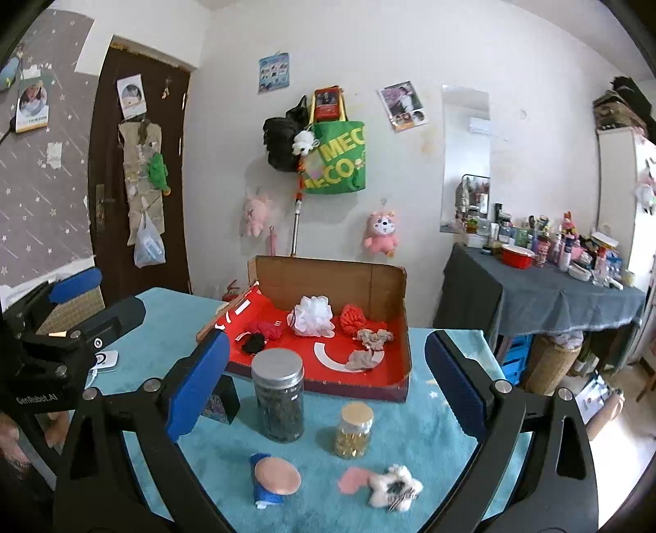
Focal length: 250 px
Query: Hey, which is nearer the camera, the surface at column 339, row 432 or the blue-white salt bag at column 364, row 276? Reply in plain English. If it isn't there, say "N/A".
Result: N/A
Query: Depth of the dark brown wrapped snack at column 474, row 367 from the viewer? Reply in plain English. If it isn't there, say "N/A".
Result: N/A
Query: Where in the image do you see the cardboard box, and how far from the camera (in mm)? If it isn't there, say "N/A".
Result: column 394, row 287, 553 millimeters
